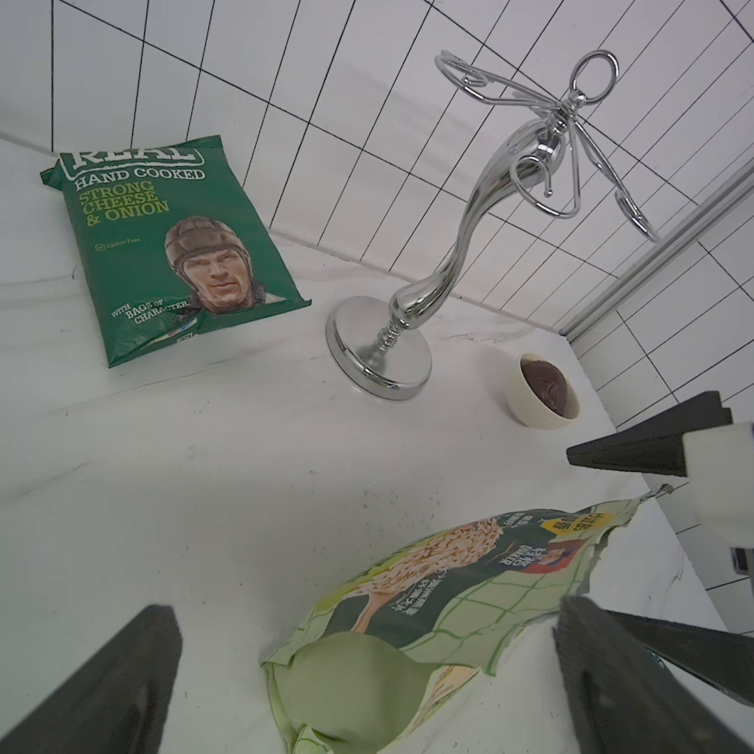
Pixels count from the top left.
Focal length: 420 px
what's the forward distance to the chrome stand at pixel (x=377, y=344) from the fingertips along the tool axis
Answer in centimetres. Still 42.0cm.
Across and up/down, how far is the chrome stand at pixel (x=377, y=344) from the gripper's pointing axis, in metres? Move the gripper 0.041m to the right and 0.113m down.
